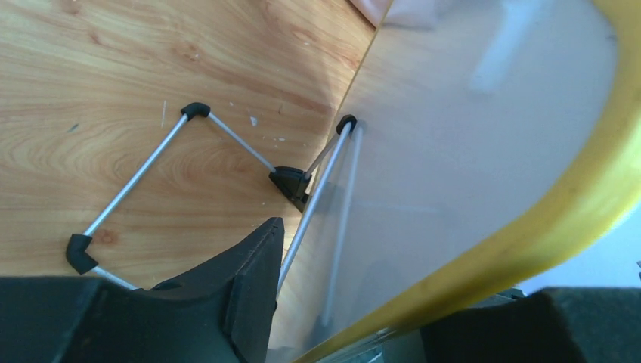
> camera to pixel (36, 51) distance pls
About 8.0 in
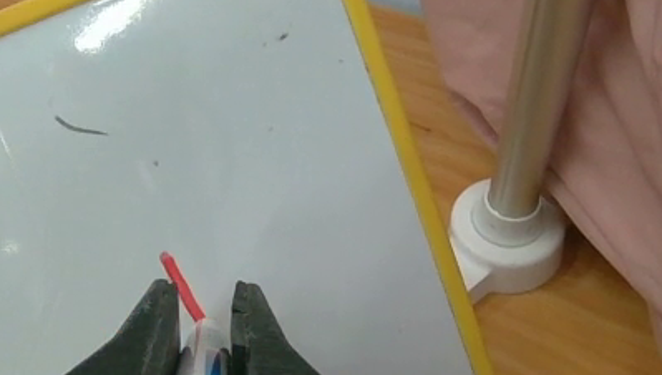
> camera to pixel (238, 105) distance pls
About 7.1 in
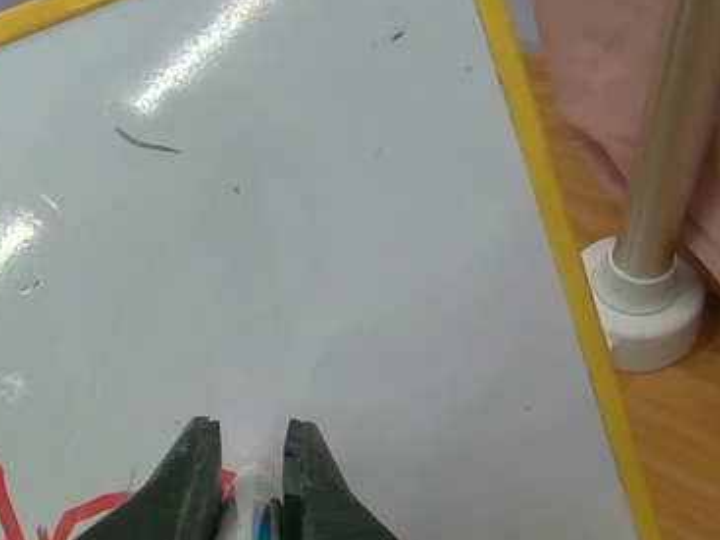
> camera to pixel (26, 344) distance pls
About 6.9 in
